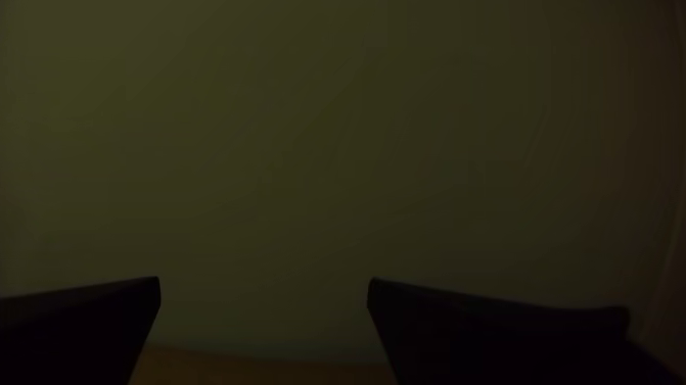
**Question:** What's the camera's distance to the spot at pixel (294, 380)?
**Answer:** Its depth is about 518 millimeters.

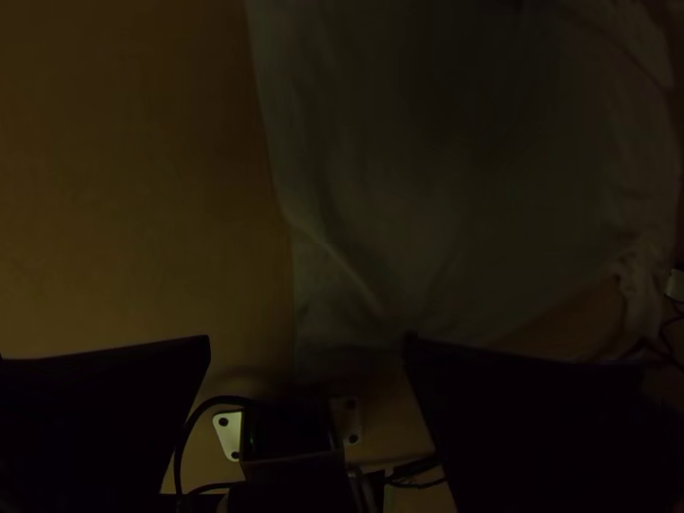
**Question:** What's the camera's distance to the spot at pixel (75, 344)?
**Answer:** Its depth is about 178 millimeters.

